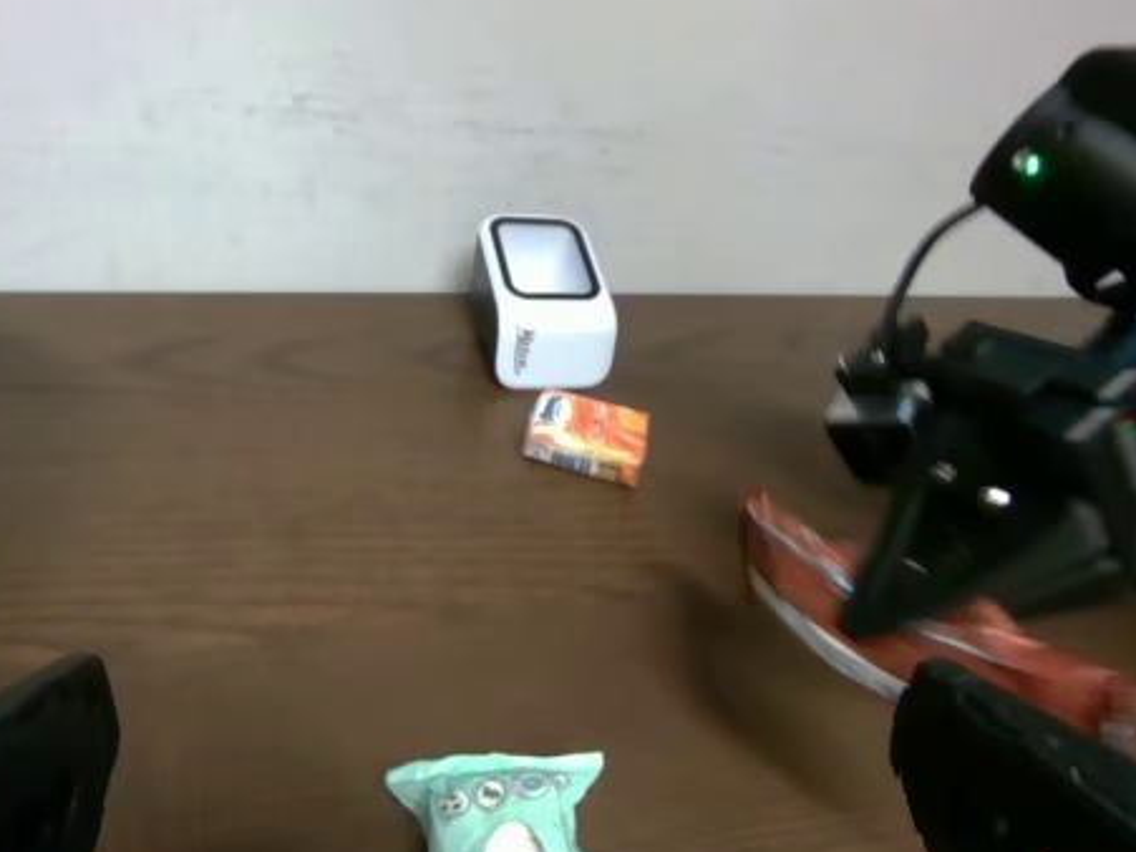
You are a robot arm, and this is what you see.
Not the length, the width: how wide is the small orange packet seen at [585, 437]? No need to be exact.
0.08 metres
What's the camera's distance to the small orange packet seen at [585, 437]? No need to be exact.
0.53 metres
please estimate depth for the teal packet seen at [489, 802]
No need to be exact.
0.31 metres
